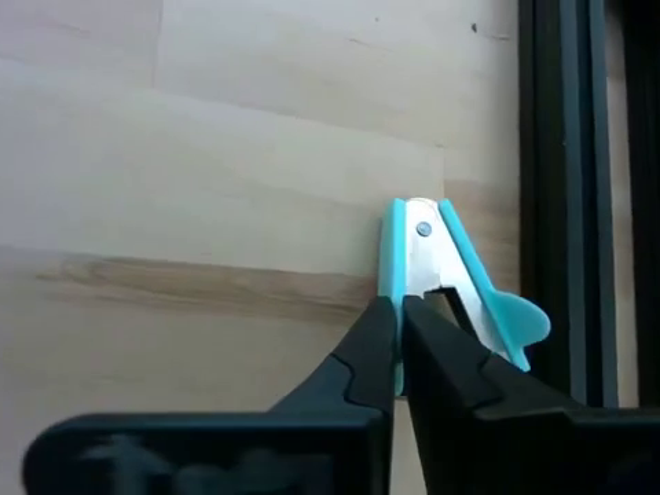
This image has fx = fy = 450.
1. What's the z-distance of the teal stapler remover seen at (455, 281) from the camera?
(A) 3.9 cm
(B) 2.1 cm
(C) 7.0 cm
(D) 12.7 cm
(D) 12.7 cm
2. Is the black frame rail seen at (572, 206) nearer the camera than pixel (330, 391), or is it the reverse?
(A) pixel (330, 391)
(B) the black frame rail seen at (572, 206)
(A) pixel (330, 391)
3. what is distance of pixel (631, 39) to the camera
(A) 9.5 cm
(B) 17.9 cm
(B) 17.9 cm
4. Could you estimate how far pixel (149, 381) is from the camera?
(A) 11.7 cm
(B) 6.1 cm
(A) 11.7 cm
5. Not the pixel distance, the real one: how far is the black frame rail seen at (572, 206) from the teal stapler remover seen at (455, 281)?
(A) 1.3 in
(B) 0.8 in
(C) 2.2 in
(C) 2.2 in
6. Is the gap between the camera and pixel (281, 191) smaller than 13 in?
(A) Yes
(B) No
(A) Yes
